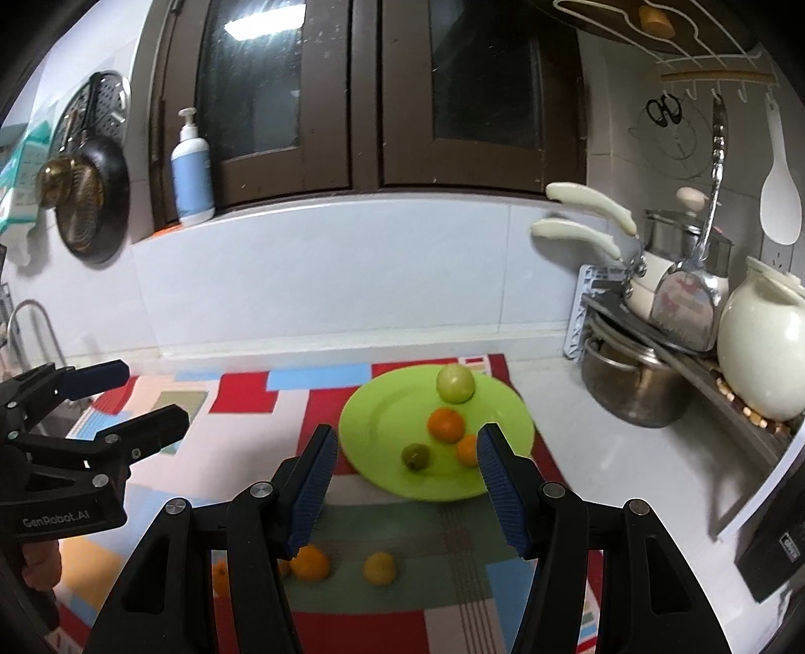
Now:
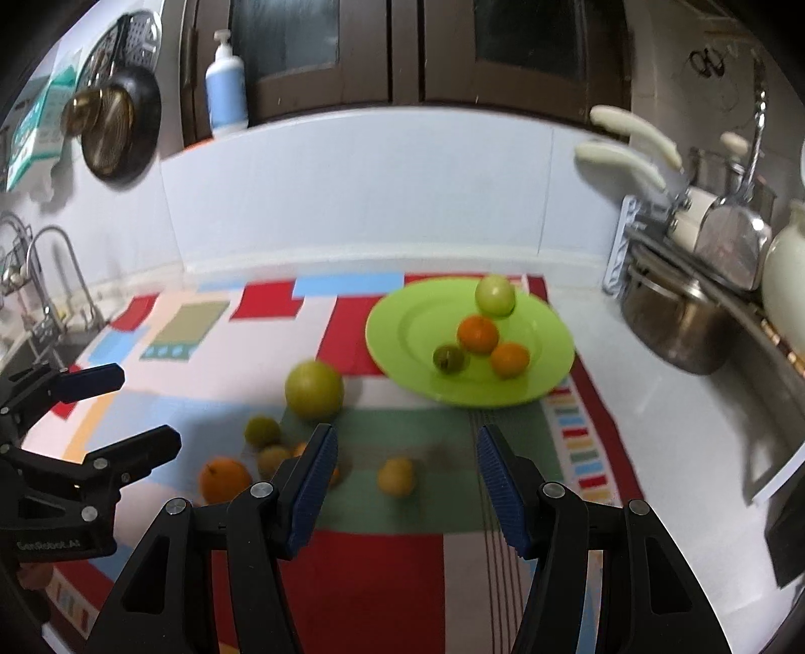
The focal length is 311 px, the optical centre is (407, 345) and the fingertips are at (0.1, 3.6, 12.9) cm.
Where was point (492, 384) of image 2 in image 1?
[458, 475]
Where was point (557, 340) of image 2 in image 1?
[517, 423]
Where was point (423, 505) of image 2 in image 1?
[404, 588]
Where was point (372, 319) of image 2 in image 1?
[345, 414]
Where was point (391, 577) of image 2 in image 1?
[383, 646]
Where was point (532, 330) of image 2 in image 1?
[494, 415]
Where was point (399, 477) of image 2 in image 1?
[380, 569]
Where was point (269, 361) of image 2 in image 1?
[250, 458]
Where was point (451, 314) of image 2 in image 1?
[419, 405]
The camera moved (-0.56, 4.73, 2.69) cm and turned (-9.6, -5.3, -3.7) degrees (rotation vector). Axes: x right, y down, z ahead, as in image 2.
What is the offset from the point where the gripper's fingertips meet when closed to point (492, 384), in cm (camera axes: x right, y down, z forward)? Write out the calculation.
In image 1: (458, 475)
Lens distortion: too large to triangulate
Depth ~ 26.4 cm
Right of the camera ~ 7.5 cm
Down from the camera ~ 3.4 cm
Offset = (right, down, depth) - fingertips = (7.5, 3.4, 26.4) - (0.1, 3.6, 12.9) = (7.4, -0.2, 13.5) cm
Between the fingers? no
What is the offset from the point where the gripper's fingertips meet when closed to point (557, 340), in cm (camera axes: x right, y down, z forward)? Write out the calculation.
In image 1: (517, 423)
Lens distortion: too large to triangulate
Depth ~ 30.2 cm
Right of the camera ~ 15.9 cm
Down from the camera ~ -0.6 cm
Offset = (right, down, depth) - fingertips = (15.9, -0.6, 30.2) - (0.1, 3.6, 12.9) = (15.8, -4.2, 17.3) cm
Between the fingers? no
